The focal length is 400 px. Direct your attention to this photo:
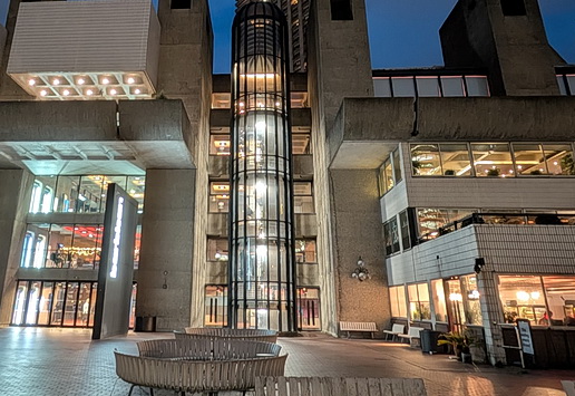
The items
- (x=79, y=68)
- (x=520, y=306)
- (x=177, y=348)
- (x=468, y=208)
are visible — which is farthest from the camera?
(x=79, y=68)

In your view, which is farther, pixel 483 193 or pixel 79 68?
pixel 79 68

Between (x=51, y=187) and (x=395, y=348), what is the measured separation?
74.5 ft

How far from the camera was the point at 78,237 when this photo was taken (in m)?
24.6

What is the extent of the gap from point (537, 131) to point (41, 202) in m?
28.4

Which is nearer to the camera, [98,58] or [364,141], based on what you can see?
[364,141]

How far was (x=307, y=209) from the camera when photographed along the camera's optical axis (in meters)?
28.2

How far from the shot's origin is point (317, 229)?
2692 cm

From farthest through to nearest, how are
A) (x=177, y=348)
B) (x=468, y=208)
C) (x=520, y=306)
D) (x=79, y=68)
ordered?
(x=79, y=68), (x=468, y=208), (x=520, y=306), (x=177, y=348)

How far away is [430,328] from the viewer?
678 inches

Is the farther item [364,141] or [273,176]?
[273,176]

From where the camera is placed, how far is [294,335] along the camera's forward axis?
21908 mm

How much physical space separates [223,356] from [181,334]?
185 centimetres

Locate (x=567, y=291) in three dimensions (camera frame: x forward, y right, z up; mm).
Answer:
(13611, 8719, -2909)

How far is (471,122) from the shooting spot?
63.6 ft

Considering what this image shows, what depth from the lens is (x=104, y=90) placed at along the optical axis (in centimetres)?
2505

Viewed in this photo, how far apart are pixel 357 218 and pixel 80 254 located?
1706cm

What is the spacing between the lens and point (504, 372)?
11628 mm

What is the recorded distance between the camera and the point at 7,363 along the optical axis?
9.91 metres

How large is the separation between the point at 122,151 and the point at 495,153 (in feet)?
63.2

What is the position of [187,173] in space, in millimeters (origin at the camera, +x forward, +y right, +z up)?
(24033, -6159, 1519)

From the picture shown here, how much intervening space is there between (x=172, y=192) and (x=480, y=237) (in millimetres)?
16745

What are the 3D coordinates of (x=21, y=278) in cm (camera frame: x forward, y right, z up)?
(2328, -1632, -493)
